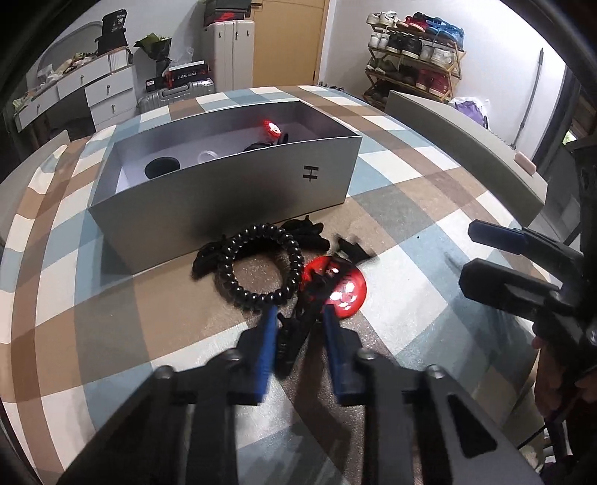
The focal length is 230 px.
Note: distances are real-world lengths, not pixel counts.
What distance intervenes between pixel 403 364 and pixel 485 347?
0.08 m

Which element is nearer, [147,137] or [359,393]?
[359,393]

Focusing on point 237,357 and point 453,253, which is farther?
point 453,253

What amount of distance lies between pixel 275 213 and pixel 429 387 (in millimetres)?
142

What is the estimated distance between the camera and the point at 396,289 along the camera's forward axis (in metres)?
0.15

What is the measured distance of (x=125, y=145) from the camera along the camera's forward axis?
0.14m

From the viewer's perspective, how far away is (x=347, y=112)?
0.37m

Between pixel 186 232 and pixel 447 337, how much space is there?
0.19m

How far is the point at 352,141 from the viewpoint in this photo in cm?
14.4

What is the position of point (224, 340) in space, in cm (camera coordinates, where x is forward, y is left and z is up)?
(11.7, 4.2, -4.7)

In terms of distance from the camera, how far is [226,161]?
0.11 metres

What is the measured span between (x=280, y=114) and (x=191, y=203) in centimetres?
13.8

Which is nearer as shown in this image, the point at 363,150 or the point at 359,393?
the point at 359,393

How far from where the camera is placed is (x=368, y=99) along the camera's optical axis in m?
1.40

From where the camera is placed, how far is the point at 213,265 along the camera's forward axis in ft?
0.47

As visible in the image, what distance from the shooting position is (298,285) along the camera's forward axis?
135 mm

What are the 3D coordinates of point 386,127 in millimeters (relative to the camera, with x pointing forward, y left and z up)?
(343, -155, 227)
